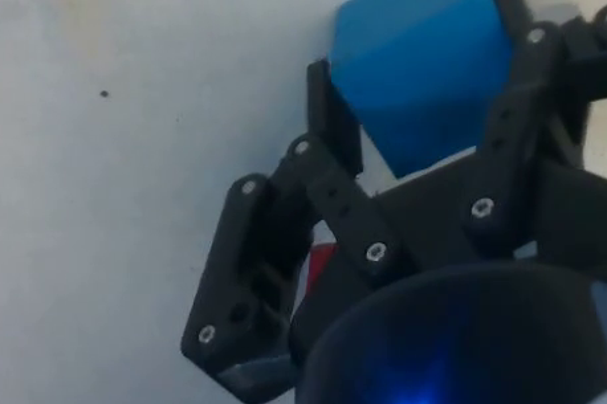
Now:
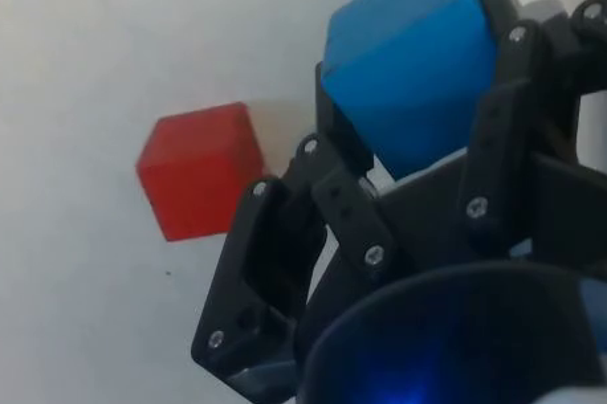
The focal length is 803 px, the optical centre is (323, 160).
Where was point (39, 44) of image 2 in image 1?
[174, 147]
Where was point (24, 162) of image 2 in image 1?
[127, 283]
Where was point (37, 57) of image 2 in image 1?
[169, 163]
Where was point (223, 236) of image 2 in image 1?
hidden
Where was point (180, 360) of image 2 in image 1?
out of view
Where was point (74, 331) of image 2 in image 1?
out of view
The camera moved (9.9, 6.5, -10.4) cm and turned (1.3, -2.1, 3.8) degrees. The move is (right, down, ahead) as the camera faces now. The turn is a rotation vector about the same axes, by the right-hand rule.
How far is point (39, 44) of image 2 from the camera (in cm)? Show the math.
Match in image 1: (174, 147)
Lens distortion: small
Without the rotation = (174, 147) rotated by (-1.3, 2.1, -3.8) degrees = (204, 174)
Parallax in x = 204 - 39 = 165 px
Pixels from centre = 204 - 323 = -119 px
Depth = (focal length × move right - pixels from centre × move ahead) / parallax = (803 × 9.9 - (-119) × (-10.4)) / 165 = (7949.7 - 1237.6) / 165 = 6712.1 / 165 = 40.7 cm
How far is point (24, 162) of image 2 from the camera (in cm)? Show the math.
Match in image 1: (127, 283)
Lens distortion: small
Without the rotation = (127, 283) rotated by (-1.3, 2.1, -3.8) degrees = (166, 312)
Parallax in y = 312 - 162 = 150 px
Pixels from centre = 312 - 160 = 152 px
Depth = (focal length × move down - pixels from centre × move ahead) / parallax = (803 × 6.5 - 152 × (-10.4)) / 150 = (5219.5 - (-1580.8)) / 150 = 6800.3 / 150 = 45.3 cm
